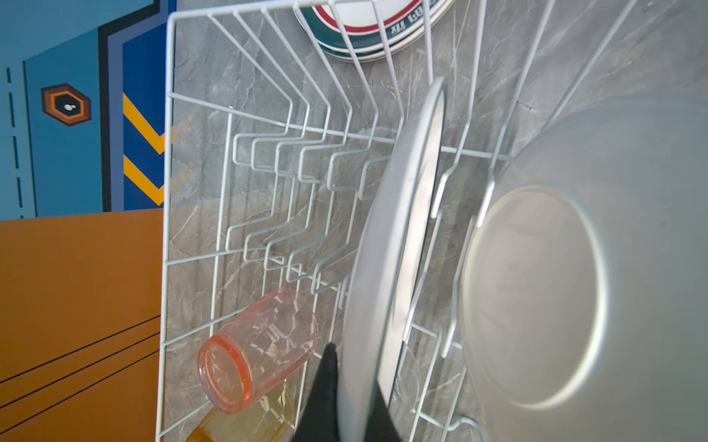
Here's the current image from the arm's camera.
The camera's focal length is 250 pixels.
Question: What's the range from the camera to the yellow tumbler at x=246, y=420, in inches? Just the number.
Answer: 10.2

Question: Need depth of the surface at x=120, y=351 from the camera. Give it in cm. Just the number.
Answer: 43.6

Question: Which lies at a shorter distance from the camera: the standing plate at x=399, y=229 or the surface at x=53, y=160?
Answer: standing plate at x=399, y=229

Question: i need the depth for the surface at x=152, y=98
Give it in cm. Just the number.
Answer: 39.0

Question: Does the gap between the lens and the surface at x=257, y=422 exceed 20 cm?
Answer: Yes

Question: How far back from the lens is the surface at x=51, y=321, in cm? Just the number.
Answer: 35.0

